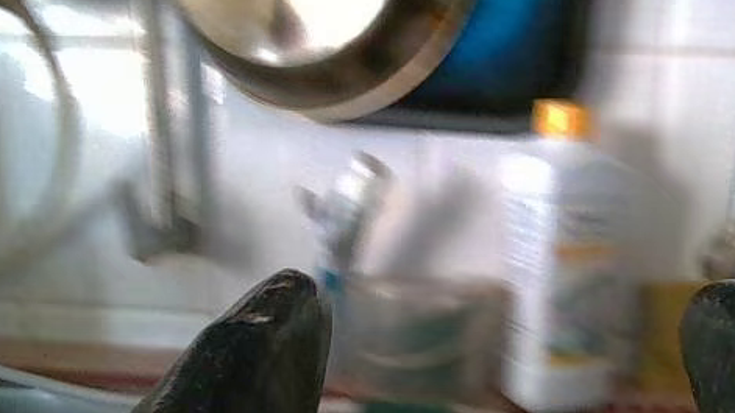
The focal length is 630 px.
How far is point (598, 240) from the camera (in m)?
0.452
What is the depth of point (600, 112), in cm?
51.7
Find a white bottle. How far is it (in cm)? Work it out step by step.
Location: (567, 189)
Edges: (565, 102), (565, 412)
Size in the image = 412 - 102 = 310 px
Real size ≈ 22.8 cm
Depth = focal length × real size / size in the image = 630 × 22.8 / 310 = 46.3 cm
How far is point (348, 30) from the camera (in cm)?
44.1
